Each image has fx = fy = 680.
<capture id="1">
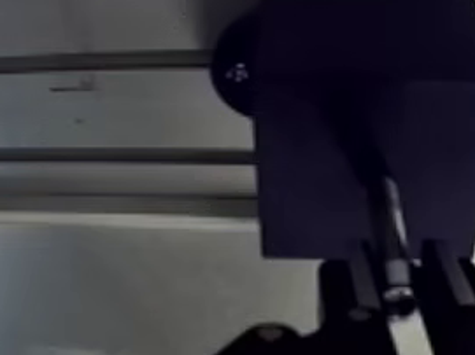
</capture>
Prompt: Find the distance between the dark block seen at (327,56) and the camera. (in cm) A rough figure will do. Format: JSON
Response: {"estimate_cm": 19}

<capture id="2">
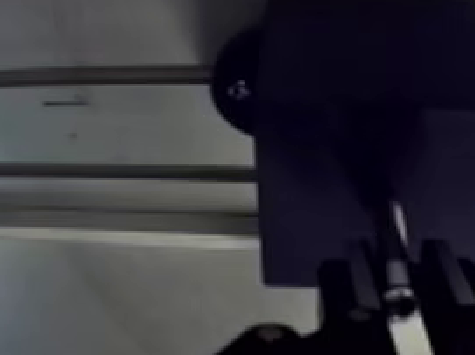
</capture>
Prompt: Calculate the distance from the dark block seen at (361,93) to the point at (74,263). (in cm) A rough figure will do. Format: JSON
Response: {"estimate_cm": 20}

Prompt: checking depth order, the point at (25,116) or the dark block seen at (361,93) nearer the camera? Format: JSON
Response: {"estimate": "dark block seen at (361,93)"}

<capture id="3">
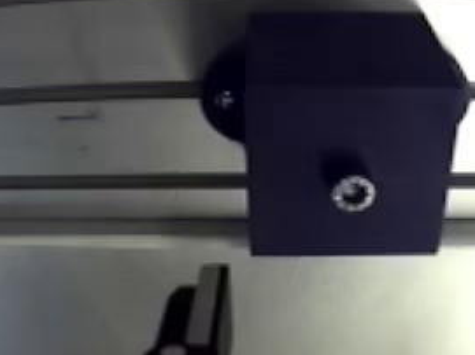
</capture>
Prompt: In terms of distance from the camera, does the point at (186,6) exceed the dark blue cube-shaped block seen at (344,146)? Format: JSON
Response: {"estimate": true}

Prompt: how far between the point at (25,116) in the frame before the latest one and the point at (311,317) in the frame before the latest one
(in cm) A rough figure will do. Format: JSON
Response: {"estimate_cm": 17}

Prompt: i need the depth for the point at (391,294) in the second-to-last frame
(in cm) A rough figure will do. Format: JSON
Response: {"estimate_cm": 16}

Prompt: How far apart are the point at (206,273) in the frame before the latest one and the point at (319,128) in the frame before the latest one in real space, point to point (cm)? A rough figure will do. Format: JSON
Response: {"estimate_cm": 16}

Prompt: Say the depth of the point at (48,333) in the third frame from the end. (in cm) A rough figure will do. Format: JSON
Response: {"estimate_cm": 39}

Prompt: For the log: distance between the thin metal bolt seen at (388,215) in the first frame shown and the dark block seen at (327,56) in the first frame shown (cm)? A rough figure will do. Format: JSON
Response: {"estimate_cm": 5}

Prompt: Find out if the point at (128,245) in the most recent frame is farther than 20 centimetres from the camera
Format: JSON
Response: {"estimate": true}

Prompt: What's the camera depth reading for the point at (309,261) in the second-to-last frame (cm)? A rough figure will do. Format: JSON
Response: {"estimate_cm": 21}

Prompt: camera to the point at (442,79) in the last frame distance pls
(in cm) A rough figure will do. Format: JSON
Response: {"estimate_cm": 22}

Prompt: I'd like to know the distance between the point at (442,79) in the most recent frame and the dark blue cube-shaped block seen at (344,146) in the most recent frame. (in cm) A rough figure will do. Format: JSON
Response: {"estimate_cm": 4}

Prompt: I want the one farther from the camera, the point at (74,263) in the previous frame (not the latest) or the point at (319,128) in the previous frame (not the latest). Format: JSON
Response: {"estimate": "point at (74,263) in the previous frame (not the latest)"}

